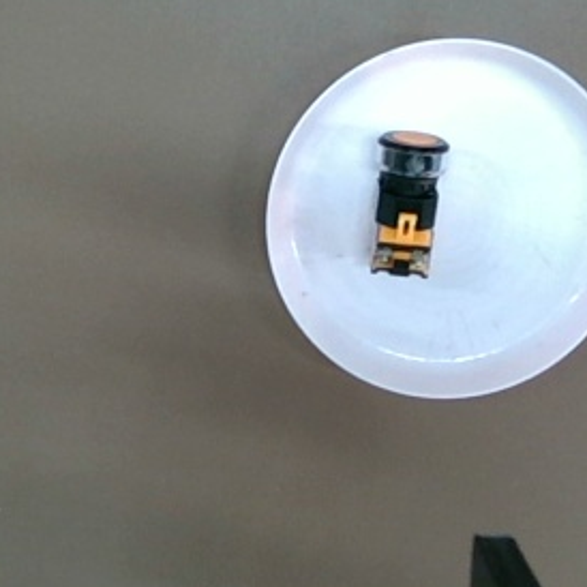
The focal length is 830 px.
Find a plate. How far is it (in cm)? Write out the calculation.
Pixel: (534, 228)
Opposite edges: (450, 39), (450, 397)
Apparent size = 397 - 39 = 358 px
Actual size ≈ 18.5 cm
Depth = focal length · actual size / apparent size = 830 · 18.5 / 358 = 42.9 cm
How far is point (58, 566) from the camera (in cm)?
49.6
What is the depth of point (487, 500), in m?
0.472
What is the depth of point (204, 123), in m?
0.431
